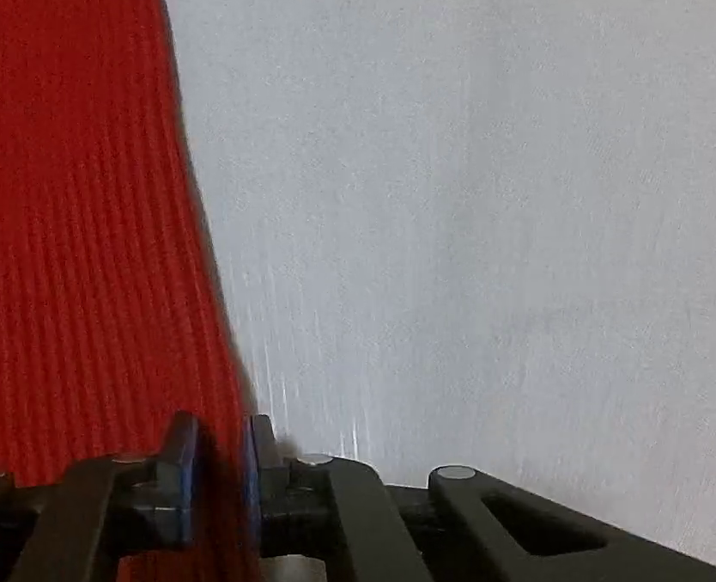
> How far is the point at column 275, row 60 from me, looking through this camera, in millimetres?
245 millimetres
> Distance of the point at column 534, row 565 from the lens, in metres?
0.069 metres
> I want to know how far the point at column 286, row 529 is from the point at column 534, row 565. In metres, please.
0.039 metres
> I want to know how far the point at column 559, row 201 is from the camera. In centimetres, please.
24.3 centimetres
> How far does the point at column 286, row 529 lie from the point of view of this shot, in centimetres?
9.2 centimetres
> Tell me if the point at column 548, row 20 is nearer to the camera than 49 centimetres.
Yes
